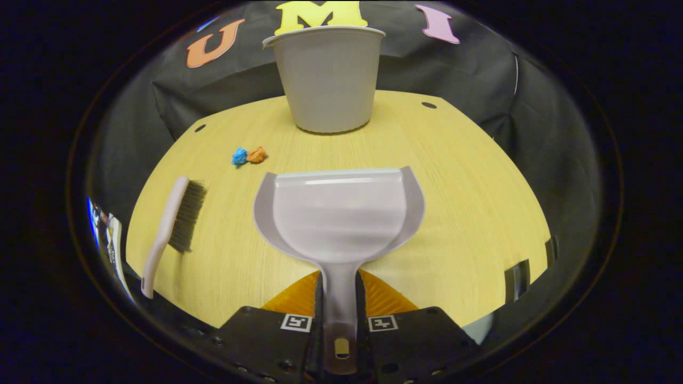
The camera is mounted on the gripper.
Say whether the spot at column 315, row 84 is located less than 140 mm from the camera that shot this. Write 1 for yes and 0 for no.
0

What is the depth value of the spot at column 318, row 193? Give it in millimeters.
The spot at column 318, row 193 sits about 219 mm away.

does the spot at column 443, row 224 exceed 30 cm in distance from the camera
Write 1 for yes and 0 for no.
0

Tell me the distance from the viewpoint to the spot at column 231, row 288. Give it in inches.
6.6 in or so.

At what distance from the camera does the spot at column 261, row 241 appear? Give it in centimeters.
Depth: 20.3 cm.

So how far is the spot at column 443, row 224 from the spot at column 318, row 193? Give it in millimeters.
About 172 mm, straight-line.

